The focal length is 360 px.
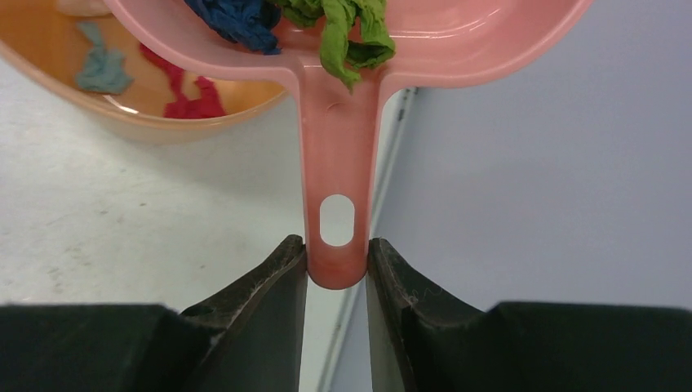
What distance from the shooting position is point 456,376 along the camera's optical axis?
0.039 m

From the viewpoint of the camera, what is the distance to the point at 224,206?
0.475m

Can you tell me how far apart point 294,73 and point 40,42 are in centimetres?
41.8

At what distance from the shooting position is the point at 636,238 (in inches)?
11.95

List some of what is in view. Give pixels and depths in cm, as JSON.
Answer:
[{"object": "pan", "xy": [424, 49], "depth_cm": 11.3}, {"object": "dark blue scrap", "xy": [237, 20], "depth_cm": 10.8}, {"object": "green scrap", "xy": [349, 31], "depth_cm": 10.3}]

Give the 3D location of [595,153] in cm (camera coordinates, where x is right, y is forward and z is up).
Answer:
(25.5, 35.4, 4.3)

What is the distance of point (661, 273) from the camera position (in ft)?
0.927

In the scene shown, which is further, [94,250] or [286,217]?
[286,217]

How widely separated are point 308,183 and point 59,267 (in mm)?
411

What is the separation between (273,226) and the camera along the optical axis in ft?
1.669

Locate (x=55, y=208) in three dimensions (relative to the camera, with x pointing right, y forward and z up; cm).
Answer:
(-31.7, 38.6, -1.4)

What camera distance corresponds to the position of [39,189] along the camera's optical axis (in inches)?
14.91

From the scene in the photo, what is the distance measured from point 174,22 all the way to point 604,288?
0.376 m

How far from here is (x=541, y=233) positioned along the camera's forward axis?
0.376 meters

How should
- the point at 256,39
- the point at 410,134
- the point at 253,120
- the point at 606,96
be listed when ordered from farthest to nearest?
the point at 410,134
the point at 253,120
the point at 606,96
the point at 256,39

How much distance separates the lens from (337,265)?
0.440 feet

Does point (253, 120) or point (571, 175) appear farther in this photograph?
point (253, 120)

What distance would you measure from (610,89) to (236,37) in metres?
0.403
